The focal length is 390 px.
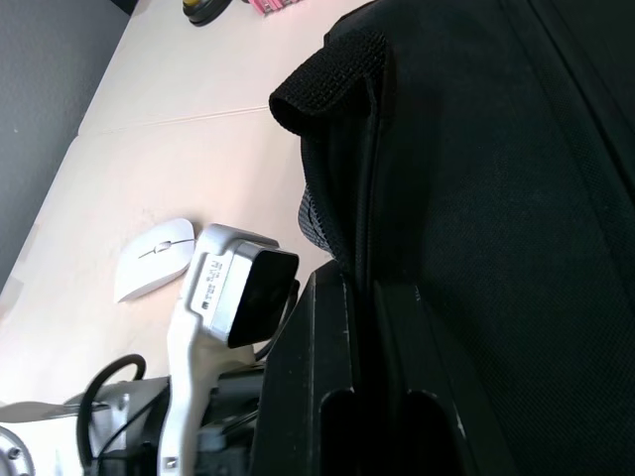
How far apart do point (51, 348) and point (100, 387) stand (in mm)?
276

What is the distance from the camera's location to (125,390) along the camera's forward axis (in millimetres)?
173

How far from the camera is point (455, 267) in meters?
0.103

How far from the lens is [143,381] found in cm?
17.8

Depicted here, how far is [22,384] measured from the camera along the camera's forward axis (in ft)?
1.303

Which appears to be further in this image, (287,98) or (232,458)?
(232,458)

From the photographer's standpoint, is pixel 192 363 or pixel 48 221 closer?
pixel 192 363

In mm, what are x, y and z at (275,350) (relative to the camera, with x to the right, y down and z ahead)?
(-7, 19, 66)

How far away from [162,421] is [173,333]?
0.041 meters

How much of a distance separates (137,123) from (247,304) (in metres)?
0.426

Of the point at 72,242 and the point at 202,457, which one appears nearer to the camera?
the point at 202,457

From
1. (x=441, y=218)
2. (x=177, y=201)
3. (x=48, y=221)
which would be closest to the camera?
(x=441, y=218)

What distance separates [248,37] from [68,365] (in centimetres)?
37.1

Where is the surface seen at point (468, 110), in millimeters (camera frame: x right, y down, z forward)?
(52, -44, 134)

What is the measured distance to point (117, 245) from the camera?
39.4cm

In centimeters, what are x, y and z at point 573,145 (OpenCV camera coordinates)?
(7.9, -2.9, 11.8)

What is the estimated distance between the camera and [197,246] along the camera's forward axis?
150 millimetres

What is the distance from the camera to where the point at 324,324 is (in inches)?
2.68

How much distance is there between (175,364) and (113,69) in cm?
61.5

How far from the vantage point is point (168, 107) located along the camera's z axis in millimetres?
450

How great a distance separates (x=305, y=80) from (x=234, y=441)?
11.6cm

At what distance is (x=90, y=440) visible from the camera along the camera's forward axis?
15.6 centimetres

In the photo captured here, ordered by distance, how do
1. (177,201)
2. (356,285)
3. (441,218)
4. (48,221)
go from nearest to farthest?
(356,285) → (441,218) → (177,201) → (48,221)
